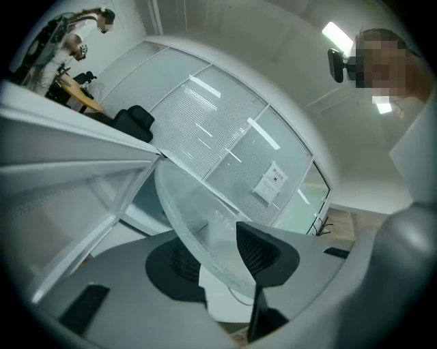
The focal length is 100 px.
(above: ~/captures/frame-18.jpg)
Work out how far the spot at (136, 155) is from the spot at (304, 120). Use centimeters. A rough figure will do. About 209 cm, straight-line.
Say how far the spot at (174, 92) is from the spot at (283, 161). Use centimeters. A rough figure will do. Looks like 167 cm.
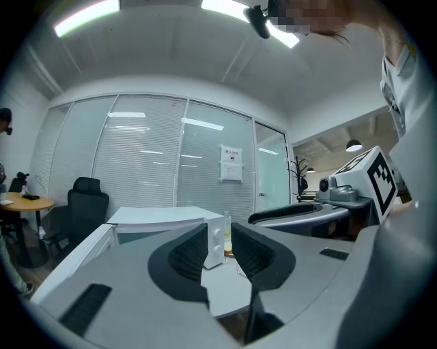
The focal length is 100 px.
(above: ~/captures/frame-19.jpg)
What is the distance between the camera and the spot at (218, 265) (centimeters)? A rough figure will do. Maybe 39 cm.
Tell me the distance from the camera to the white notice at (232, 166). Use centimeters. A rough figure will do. 132 cm or so.
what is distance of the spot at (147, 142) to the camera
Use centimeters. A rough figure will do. Estimated at 101 cm.
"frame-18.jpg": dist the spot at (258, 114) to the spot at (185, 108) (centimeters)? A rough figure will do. My estimate is 92 cm.
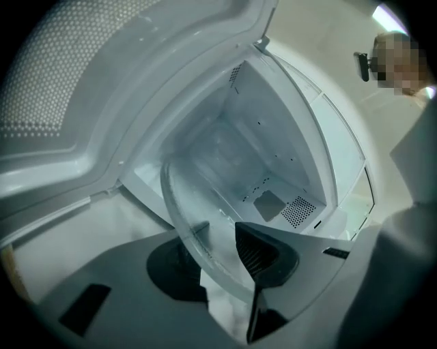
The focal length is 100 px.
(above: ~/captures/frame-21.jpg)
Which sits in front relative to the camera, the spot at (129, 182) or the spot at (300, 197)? Should be the spot at (129, 182).
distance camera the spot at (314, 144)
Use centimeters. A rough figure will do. I'd say 11 cm.
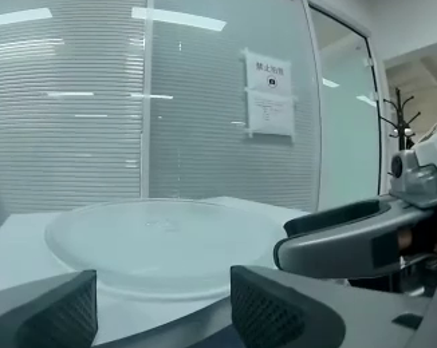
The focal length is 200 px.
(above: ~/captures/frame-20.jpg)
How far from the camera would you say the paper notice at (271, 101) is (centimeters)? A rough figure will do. It's roughly 110 cm from the lens.
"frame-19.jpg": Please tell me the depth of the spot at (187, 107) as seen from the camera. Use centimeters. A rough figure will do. The camera is 121 cm from the spot at (187, 107).
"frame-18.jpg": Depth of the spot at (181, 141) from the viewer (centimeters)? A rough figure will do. Around 107 cm.
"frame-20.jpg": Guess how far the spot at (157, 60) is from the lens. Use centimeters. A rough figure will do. Looks like 84 cm.
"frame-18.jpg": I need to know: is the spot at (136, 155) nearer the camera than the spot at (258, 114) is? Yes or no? Yes.
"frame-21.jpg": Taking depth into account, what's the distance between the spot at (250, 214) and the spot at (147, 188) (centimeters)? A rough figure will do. Straight line: 29 cm.
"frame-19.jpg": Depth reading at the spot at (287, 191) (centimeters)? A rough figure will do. Estimated at 172 cm.
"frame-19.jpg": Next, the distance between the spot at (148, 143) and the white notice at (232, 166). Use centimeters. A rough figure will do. 104 cm
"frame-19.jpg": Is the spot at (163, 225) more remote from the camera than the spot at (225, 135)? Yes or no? No.
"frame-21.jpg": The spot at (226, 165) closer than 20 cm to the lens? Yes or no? No.
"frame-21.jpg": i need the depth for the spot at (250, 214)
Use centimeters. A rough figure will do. Depth: 30 cm.
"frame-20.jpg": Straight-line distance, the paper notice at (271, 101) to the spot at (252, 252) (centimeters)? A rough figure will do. Approximately 106 cm.
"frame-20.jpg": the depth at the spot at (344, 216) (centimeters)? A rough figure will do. Roughly 18 cm from the viewpoint.
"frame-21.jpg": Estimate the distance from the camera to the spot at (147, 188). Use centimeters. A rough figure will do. Close to 11 cm.
